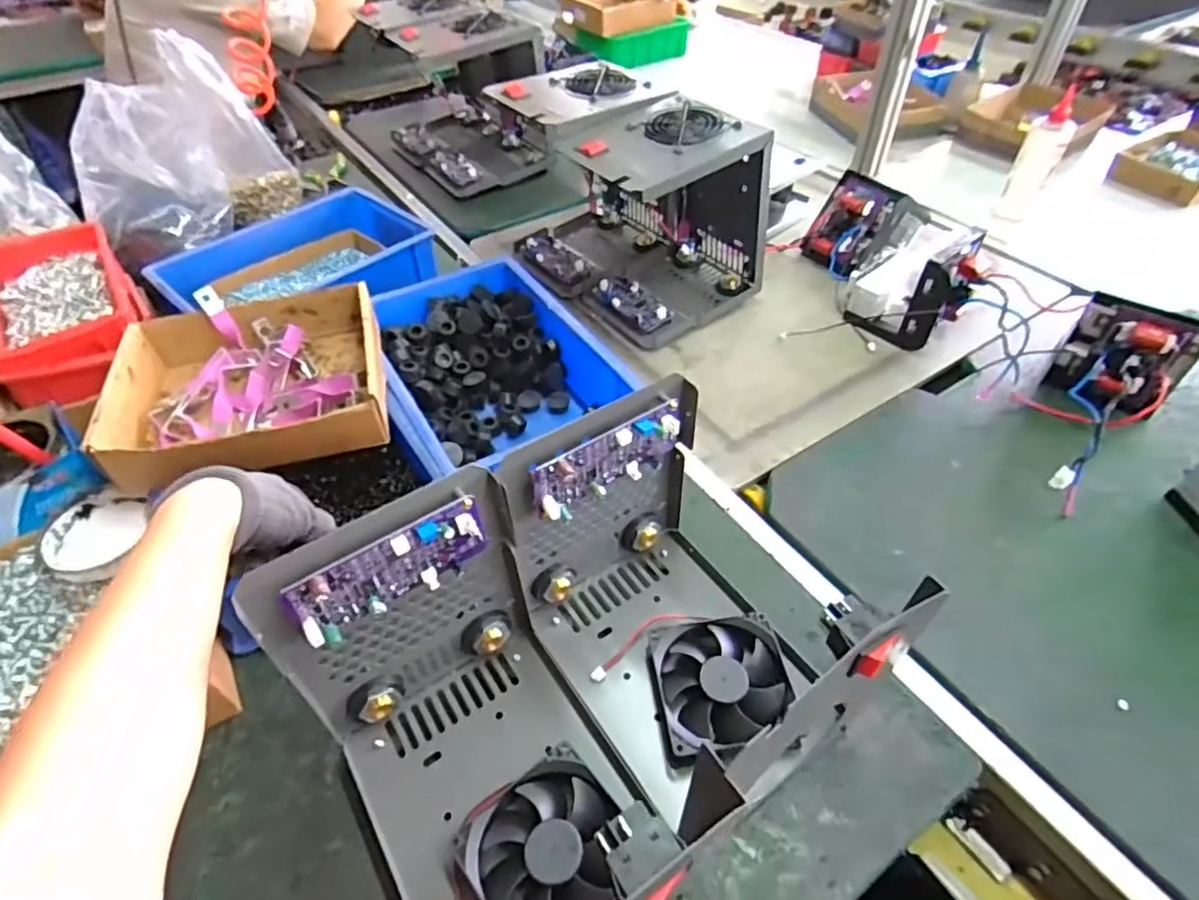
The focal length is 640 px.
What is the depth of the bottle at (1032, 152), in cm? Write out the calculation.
Endpoints: (1076, 83), (1003, 219)
Real size: about 22.1 cm
Apparent size = sqrt((1076 - 1003)^2 + (219 - 83)^2) = 154 px
Depth = focal length * real size / apparent size = 640 * 22.1 / 154 = 91.8 cm
